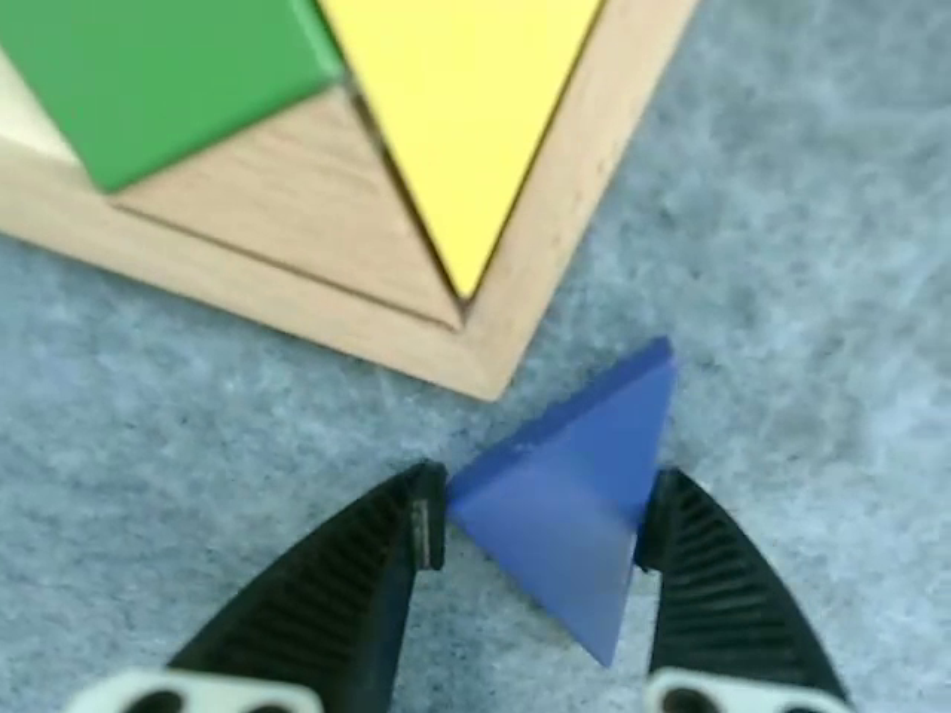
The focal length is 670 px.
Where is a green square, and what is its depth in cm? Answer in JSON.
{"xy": [165, 67], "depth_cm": 7.8}
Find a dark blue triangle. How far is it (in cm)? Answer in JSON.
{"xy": [572, 492], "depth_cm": 10.5}
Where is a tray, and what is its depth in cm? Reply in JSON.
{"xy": [553, 284], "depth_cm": 9.3}
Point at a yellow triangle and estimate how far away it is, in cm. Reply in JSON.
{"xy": [462, 104], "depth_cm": 8.0}
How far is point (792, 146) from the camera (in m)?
0.09
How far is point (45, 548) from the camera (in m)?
0.13
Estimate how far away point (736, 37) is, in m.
0.09
